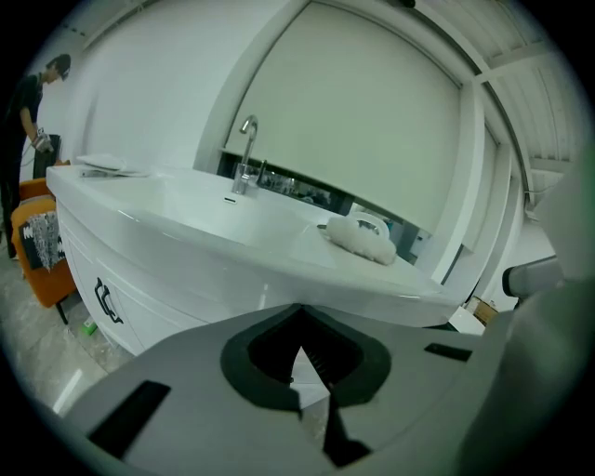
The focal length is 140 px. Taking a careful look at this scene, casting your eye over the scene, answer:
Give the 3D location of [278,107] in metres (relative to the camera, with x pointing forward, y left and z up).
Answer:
(0.574, 0.106, 0.673)

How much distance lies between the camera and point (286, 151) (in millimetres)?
654

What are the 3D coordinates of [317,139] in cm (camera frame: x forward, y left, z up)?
(64.2, -9.7, 50.2)

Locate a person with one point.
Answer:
(37, 94)

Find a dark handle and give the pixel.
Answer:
[108, 303]

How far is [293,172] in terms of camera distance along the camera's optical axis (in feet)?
2.283

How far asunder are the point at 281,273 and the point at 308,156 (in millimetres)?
718

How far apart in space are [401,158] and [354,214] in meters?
0.745

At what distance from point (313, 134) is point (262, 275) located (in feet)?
2.542

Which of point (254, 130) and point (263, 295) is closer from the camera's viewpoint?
point (263, 295)

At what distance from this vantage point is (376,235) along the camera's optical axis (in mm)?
289

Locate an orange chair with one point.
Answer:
(52, 286)

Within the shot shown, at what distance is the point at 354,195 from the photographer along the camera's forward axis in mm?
752

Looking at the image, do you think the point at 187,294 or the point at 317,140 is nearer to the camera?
the point at 187,294

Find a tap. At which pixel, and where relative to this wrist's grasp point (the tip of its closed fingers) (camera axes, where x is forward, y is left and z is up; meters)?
(245, 152), offset (0.324, 0.193, 0.347)

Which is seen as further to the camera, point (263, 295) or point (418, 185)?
point (418, 185)

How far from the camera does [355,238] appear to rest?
0.284m

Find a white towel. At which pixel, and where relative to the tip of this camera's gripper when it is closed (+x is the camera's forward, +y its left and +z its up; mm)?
(358, 238), offset (173, -118, 49)

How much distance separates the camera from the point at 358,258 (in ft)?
0.936

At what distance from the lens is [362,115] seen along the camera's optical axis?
599mm

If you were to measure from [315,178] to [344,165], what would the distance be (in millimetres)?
177

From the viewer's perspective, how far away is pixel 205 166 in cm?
57.8
